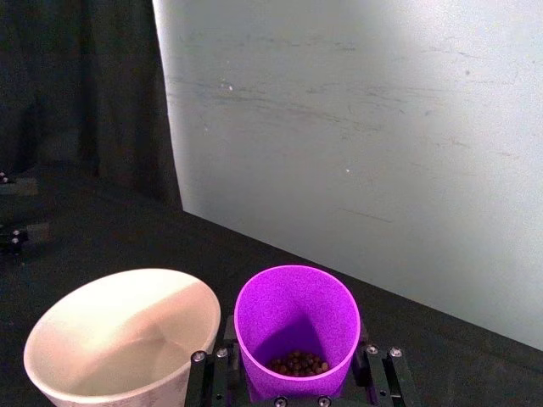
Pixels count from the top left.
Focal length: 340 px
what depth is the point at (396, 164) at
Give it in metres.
0.648 m
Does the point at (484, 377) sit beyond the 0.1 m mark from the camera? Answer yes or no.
yes
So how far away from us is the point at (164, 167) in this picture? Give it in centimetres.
89.5 cm
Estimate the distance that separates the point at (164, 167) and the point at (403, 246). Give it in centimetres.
62.6 cm
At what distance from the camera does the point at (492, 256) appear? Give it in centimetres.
60.8 cm
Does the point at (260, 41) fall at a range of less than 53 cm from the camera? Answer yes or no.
no
